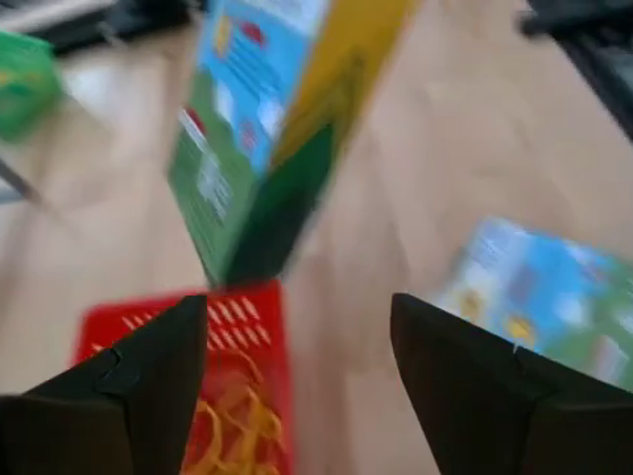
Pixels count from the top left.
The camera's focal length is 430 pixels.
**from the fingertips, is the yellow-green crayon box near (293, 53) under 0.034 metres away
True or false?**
False

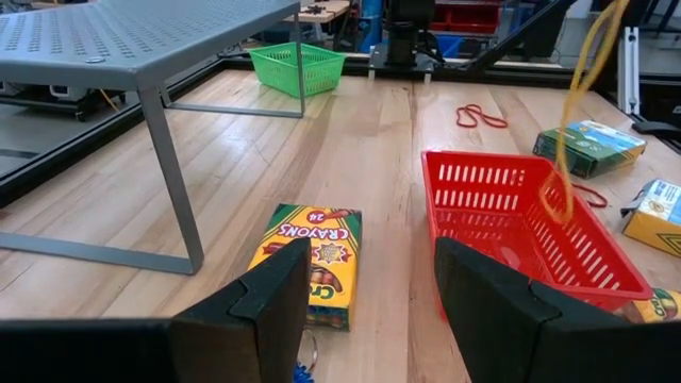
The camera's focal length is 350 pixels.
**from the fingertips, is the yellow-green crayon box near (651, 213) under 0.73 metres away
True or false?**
True

